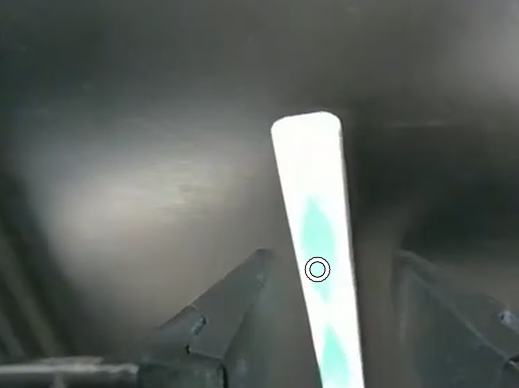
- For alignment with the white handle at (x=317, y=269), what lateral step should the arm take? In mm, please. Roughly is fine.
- left: 4 mm
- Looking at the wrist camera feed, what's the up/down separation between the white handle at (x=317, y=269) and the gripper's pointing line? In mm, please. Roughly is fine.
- down: 2 mm
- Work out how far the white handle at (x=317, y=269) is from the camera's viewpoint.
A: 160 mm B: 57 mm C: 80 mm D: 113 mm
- D
